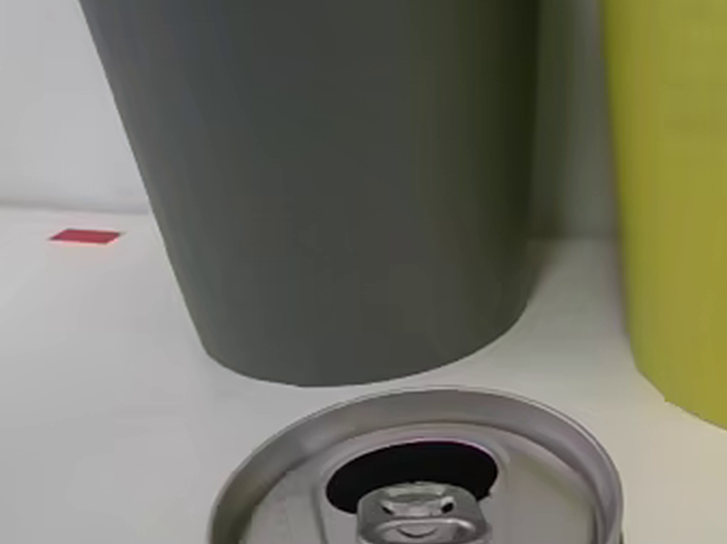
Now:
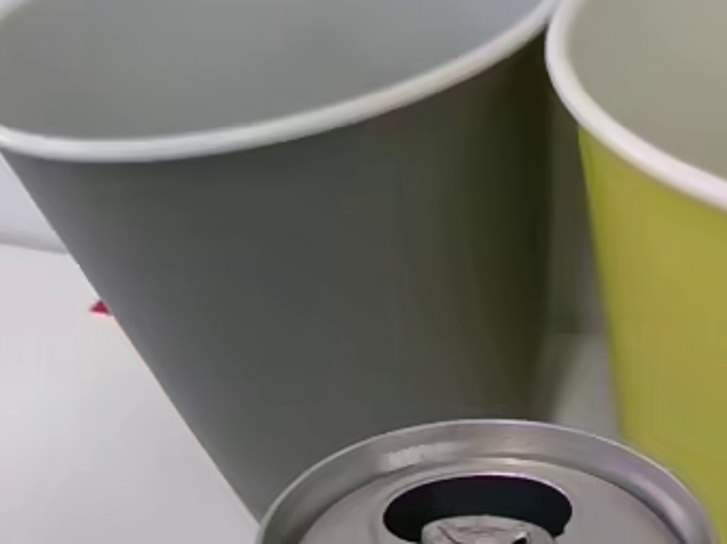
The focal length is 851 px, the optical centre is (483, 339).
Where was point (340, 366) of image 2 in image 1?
[337, 27]
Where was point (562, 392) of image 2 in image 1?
[543, 271]
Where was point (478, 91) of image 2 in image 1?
out of view
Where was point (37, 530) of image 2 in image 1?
out of view
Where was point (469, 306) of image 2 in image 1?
out of view
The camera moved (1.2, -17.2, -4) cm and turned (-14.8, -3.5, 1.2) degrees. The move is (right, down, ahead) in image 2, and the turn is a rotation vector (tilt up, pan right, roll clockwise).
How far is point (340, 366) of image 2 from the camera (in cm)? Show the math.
Same point in image 1: (337, 27)
Lens distortion: small
Corrected for the turn = (337, 27) rotated by (14.8, 3.5, -1.2) degrees = (363, -247)
Shift in y = -247 − 366 = -613 px
Pixels from centre = -247 − 339 = -586 px
Depth = (focal length × move down − pixels from centre × move ahead) / shift = (851 × (-17.2) − (-586) × (-4)) / (-613) = (-14637.2 − 2344) / (-613) = -16981.2 / (-613) = 27.7 cm
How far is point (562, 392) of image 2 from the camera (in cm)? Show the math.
Same point in image 1: (543, 271)
Lens distortion: small
Corrected for the turn = (543, 271) rotated by (14.8, 3.5, -1.2) degrees = (597, 37)
Shift in y = 37 − 392 = -355 px
Pixels from centre = 37 − 339 = -302 px
Depth = (focal length × move down − pixels from centre × move ahead) / shift = (851 × (-17.2) − (-302) × (-4)) / (-355) = (-14637.2 − 1208) / (-355) = -15845.2 / (-355) = 44.6 cm
